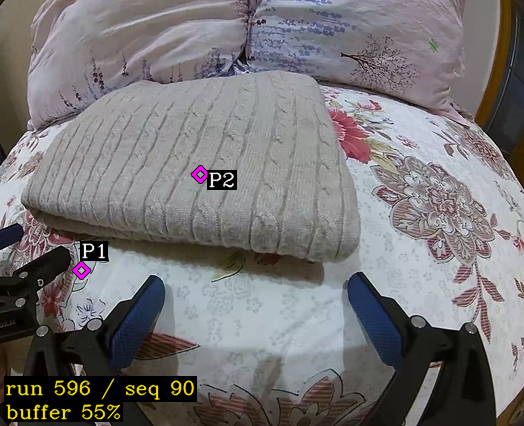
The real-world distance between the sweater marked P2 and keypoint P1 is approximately 106 mm.
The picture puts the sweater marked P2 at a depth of 103 mm.
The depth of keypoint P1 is 106 mm.
